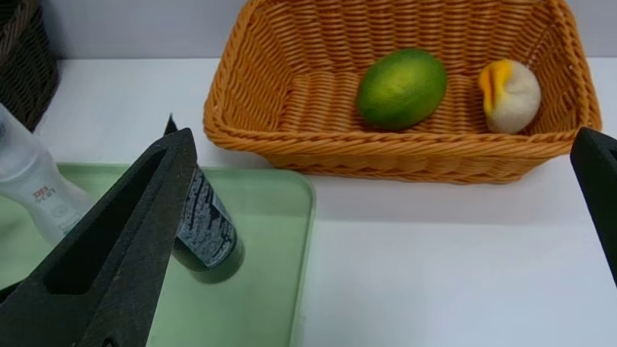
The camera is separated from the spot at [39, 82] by 53.4 cm.
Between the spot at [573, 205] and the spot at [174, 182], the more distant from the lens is the spot at [573, 205].
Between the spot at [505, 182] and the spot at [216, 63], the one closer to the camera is the spot at [505, 182].
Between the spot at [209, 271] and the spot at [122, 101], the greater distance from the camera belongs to the spot at [122, 101].
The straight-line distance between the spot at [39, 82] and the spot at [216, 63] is 18.4 cm.
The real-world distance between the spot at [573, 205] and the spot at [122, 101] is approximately 45.9 cm.
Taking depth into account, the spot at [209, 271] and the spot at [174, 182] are 28.9 cm apart.
